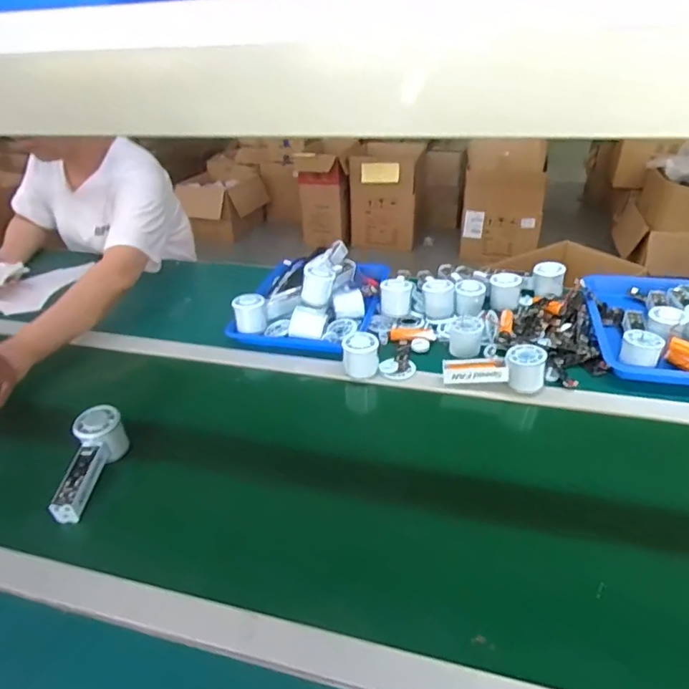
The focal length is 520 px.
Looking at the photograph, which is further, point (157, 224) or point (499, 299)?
point (157, 224)

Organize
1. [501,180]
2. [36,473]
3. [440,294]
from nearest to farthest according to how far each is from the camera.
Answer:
[36,473] → [440,294] → [501,180]

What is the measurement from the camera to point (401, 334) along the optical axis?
0.915 m

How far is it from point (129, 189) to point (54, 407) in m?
0.476

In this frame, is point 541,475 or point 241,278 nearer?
point 541,475

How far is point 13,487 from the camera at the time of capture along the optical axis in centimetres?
72.8

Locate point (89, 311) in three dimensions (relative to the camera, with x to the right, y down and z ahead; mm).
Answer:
(-472, -62, 968)

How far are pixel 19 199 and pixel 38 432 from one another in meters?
0.760

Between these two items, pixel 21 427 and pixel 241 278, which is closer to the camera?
pixel 21 427

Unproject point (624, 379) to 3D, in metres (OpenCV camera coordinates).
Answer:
(0.429, 0.053, 0.802)

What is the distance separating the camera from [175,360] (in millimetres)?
923

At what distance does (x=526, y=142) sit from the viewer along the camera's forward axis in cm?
253.2

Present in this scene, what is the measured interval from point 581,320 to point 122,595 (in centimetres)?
80.0

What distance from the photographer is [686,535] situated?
0.663 metres

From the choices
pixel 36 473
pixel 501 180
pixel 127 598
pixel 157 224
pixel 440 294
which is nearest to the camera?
pixel 127 598

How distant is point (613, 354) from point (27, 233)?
1378mm

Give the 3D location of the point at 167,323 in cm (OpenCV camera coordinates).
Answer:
(-36.0, -4.3, 106.8)

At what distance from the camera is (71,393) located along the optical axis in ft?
2.769

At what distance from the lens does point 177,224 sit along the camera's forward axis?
129.6cm

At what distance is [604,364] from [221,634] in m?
0.660

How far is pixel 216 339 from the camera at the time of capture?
1.113 m

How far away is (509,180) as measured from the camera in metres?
2.659

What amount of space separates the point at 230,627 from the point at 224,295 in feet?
2.520
